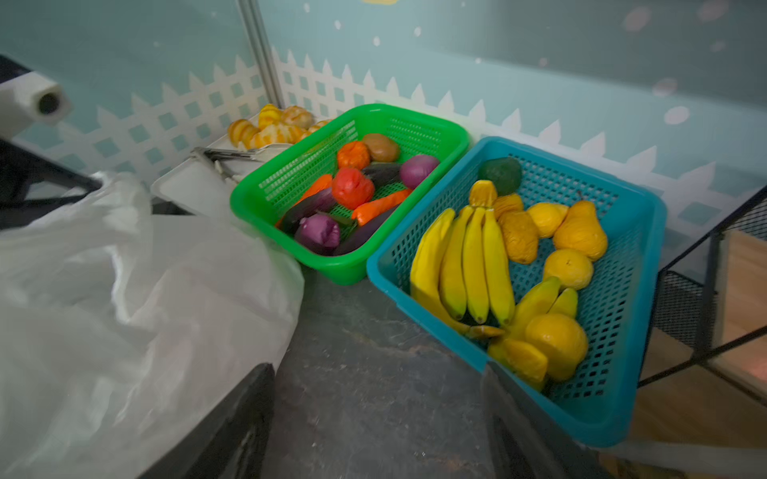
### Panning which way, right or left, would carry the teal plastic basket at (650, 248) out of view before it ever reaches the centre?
Left.

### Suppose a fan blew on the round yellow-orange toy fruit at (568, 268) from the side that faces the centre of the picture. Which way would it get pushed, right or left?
Right.

